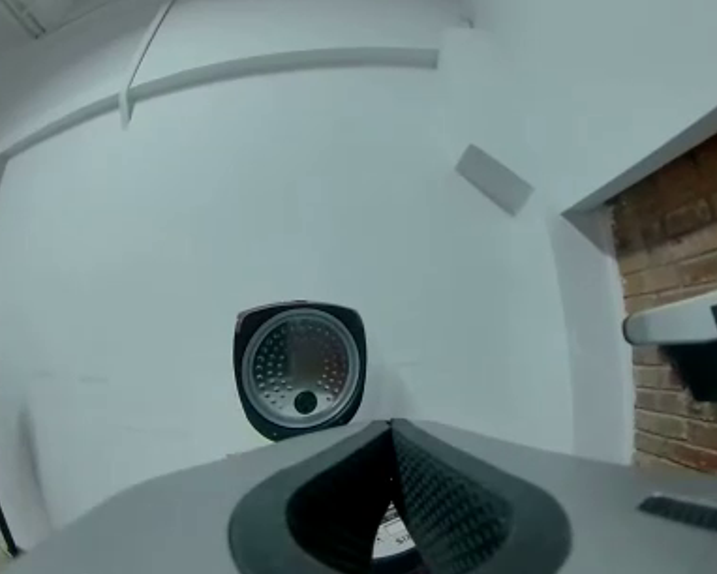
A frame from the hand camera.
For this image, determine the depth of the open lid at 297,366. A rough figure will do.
542 mm
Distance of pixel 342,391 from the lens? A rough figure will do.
575 mm
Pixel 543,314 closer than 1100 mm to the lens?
yes
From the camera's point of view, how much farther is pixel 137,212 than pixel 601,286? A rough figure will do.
238 mm
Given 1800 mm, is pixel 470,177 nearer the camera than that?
yes
